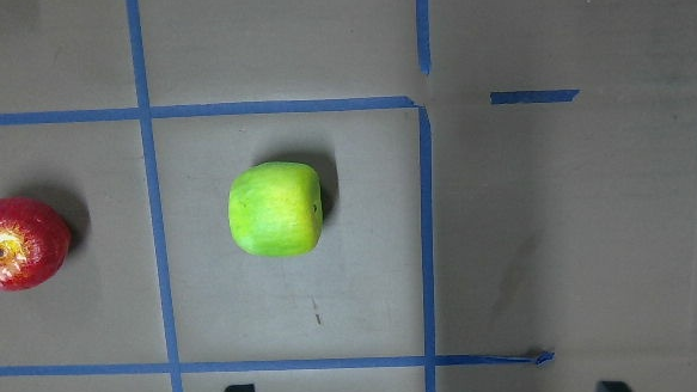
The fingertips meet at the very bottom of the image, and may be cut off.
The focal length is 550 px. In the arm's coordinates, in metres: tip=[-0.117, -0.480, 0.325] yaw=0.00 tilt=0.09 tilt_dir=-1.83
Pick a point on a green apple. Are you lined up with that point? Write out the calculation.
Green apple: at (275, 197)
Going straight down, the gripper lands at: (408, 185)
Error right in the picture ≈ -0.101 m
Error up in the picture ≈ 0.003 m
Picture right, in the arm's axes = (cos(yaw), sin(yaw)) = (cos(0.00), sin(0.00)) = (1.000, 0.000)
Picture up, in the arm's axes = (-sin(yaw), cos(yaw)) = (0.000, 1.000)
Move = error right · picture right + error up · picture up = -0.101 · (1.000, 0.000) + 0.003 · (0.000, 1.000) = (-0.101, 0.003) m
Goal = tip + move = (-0.117, -0.480) + (-0.101, 0.003) = (-0.218, -0.477) m
Length of the move = √((-0.101)² + 0.003²) = 0.101 m
Lined up (within 0.02 m)? 0.101 ≥ 0.02, so no
